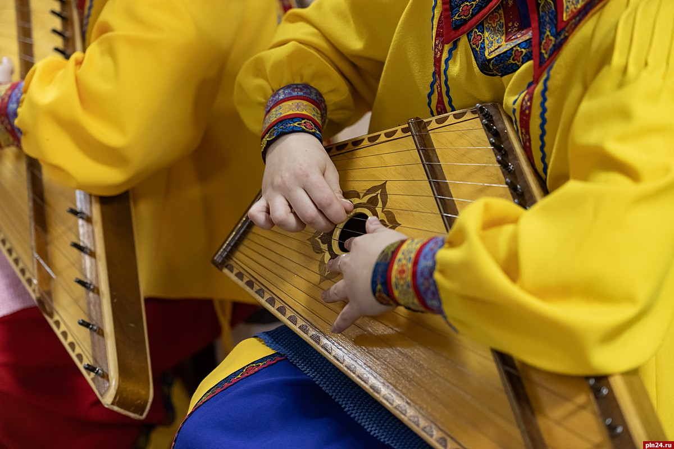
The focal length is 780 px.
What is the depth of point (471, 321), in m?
0.695
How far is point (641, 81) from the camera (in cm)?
67.3
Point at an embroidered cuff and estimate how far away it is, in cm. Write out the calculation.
Pixel: (408, 274)
Edge pixels: (404, 307), (414, 238)
Apparent size = sqrt((414 - 404)^2 + (307 - 238)^2) = 70 px
Actual size ≈ 6.5 cm
Depth = focal length * actual size / apparent size = 780 * 6.5 / 70 = 72.4 cm
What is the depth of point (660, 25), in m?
0.684
